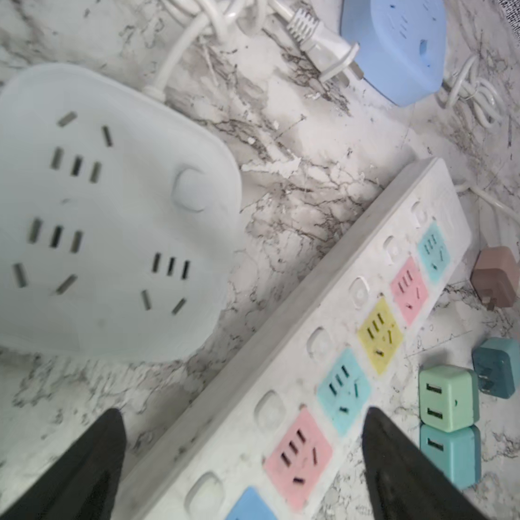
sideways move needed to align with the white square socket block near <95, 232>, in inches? With respect to the gripper tips, the lateral displacement of the white square socket block near <95, 232> is 2 inches left.
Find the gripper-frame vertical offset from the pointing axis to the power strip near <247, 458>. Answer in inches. The TCP, moving up or down in the gripper's frame to center on the power strip near <247, 458>, needs to go 2 inches down.
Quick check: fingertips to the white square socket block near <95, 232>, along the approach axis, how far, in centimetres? Moving straight along its axis, the tool tip reaches the level of the white square socket block near <95, 232> after 4 centimetres.
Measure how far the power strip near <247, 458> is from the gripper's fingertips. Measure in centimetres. The distance from the fingertips to the power strip near <247, 458> is 6 centimetres.
